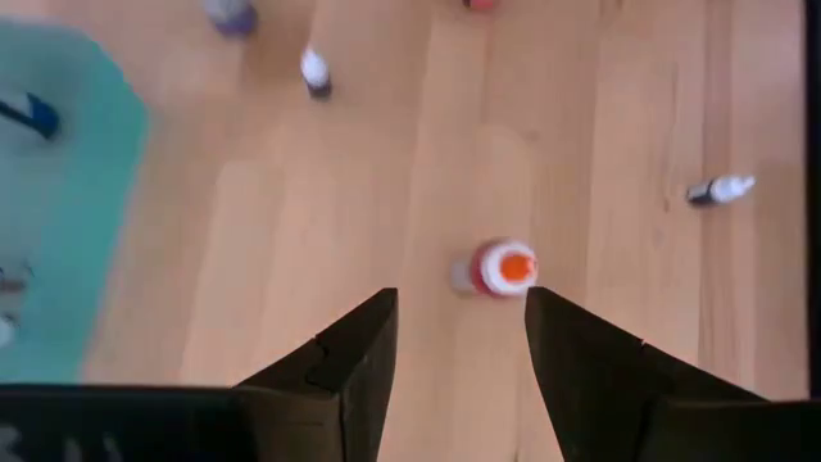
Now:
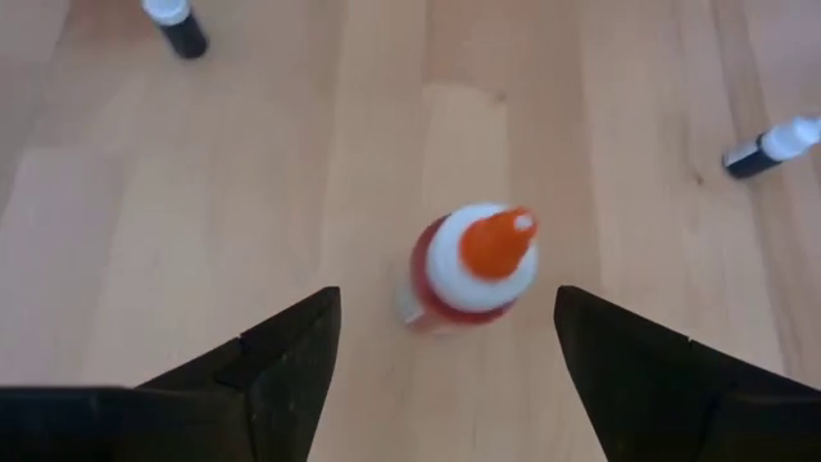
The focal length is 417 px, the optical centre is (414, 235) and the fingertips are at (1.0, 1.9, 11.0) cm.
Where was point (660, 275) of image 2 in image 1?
[625, 273]
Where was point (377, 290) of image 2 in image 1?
[440, 268]
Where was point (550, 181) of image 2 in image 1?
[559, 203]
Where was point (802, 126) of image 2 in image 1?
[734, 183]
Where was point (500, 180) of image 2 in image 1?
[525, 200]
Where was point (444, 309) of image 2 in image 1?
[486, 289]
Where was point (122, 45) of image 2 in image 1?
[277, 87]
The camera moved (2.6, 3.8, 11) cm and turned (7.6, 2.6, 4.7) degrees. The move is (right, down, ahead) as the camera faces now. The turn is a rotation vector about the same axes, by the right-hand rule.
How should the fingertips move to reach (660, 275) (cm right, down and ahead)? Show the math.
Match in image 1: (625, 273)
Lens distortion: small
With the camera's turn undone = (625, 273) rotated by (-7.6, -2.6, -4.7) degrees = (610, 311)
Disparity in x = 610 - 660 = -50 px
Pixels from centre = 610 - 414 = 196 px
Depth = (focal length × move right - pixels from centre × move ahead) / disparity = (417 × 2.6 - 196 × 11) / (-50) = (1084.2 - 2156) / (-50) = -1071.8 / (-50) = 21.4 cm
Right of the camera ≈ 12.8 cm
Down from the camera ≈ 2.1 cm
Offset = (right, down, depth) - fingertips = (12.8, 2.1, 21.4) - (1.0, 1.9, 11.0) = (11.8, 0.2, 10.4) cm
Between the fingers? no
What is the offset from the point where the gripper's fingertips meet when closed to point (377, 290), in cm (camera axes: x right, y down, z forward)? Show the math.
Match in image 1: (440, 268)
Lens distortion: small
With the camera's turn undone = (440, 268) rotated by (-7.6, -2.6, -4.7) degrees = (426, 323)
Disparity in x = 426 - 377 = 49 px
Pixels from centre = 426 - 414 = 12 px
Depth = (focal length × move right - pixels from centre × move ahead) / disparity = (417 × 2.6 - 12 × 11) / 49 = (1084.2 - 132) / 49 = 952.2 / 49 = 19.4 cm
Right of the camera = (x - centre x) × depth / focal length = (377 - 414) × 19.4 / 417 = -1.7 cm
Down from the camera = (y - centre y) × depth / focal length = (290 - 235) × 19.4 / 417 = 2.6 cm
Offset = (right, down, depth) - fingertips = (-1.7, 2.6, 19.4) - (1.0, 1.9, 11.0) = (-2.7, 0.7, 8.4) cm
Between the fingers? no
